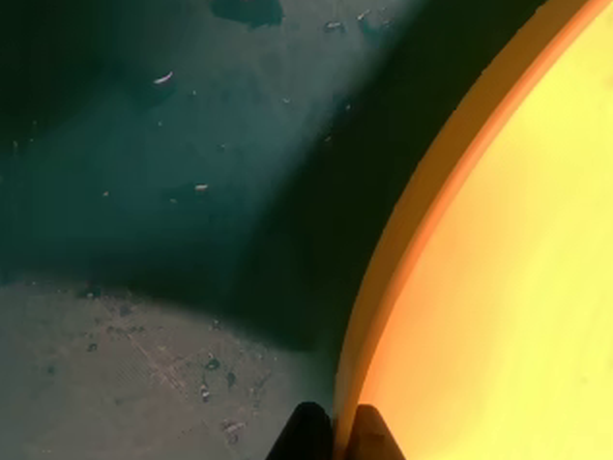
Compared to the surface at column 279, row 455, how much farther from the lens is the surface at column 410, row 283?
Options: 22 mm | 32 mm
22 mm
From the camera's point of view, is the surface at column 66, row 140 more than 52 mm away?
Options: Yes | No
Yes
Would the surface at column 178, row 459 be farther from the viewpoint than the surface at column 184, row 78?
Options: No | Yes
Yes
